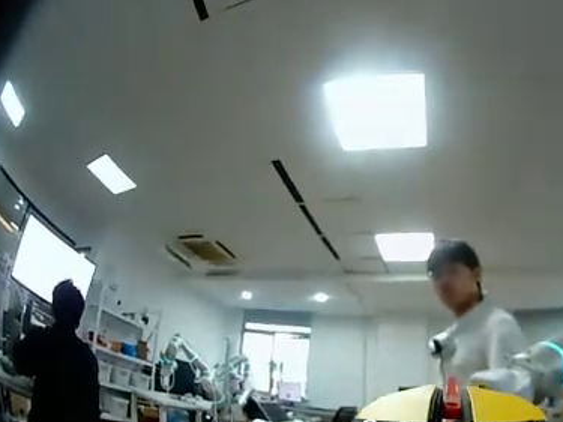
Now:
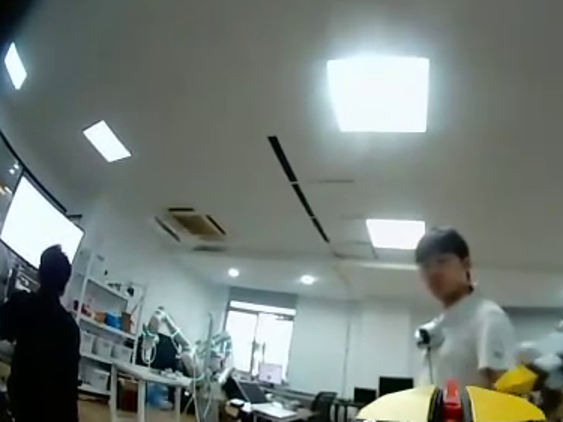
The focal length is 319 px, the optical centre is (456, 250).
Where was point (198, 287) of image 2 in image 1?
[213, 311]
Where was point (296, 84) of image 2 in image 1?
[295, 108]
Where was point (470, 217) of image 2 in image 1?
[475, 225]
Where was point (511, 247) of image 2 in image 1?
[520, 251]
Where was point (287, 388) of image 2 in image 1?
[307, 405]
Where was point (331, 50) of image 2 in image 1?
[326, 72]
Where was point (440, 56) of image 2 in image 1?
[435, 69]
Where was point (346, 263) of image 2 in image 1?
[357, 279]
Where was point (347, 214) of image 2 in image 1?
[355, 231]
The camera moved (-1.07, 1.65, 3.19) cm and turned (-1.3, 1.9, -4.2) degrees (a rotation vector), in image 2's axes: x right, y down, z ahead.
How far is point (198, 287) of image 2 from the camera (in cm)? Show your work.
Same point in image 1: (213, 311)
Lens distortion: too large to triangulate
Estimated depth: about 428.9 cm
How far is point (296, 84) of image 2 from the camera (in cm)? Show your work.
Same point in image 1: (295, 108)
Lens distortion: too large to triangulate
Estimated depth: about 157.3 cm
